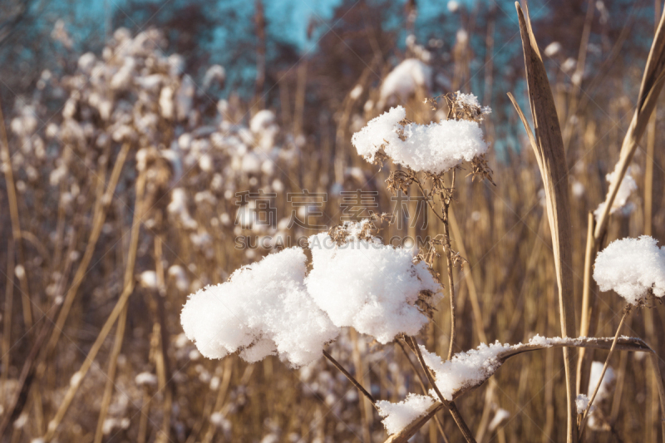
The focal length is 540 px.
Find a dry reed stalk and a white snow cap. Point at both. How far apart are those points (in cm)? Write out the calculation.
Dry reed stalk: pixel (537, 347), depth ≈ 21.1 cm
White snow cap: pixel (260, 314), depth ≈ 23.2 cm
Gap in the image plane ≈ 11.2 cm
Depth gap = 23.2 − 21.1 = 2.1 cm
Total distance = √(gap in the image plane² + depth gap²) = √(11.2² + 2.1²) = 11.4 cm
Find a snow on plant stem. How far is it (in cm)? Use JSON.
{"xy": [312, 300], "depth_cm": 23.3}
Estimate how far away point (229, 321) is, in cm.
22.9
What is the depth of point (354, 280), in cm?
21.4
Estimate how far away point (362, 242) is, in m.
0.231
